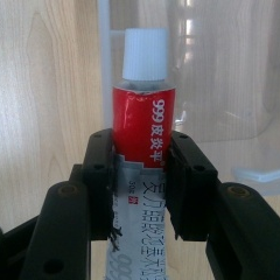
Not the length, the width: how wide is the white screw cap at (145, 54)? 0.6 inches.
How far apart are the red-and-white tube at (140, 134) and the white screw cap at (145, 54) in real space, point to point? 1.0 inches.
what depth is the white screw cap at (145, 54) at 3.3 inches.
Give me the range from the camera to the red-and-white tube at (140, 134). 3.4 inches.
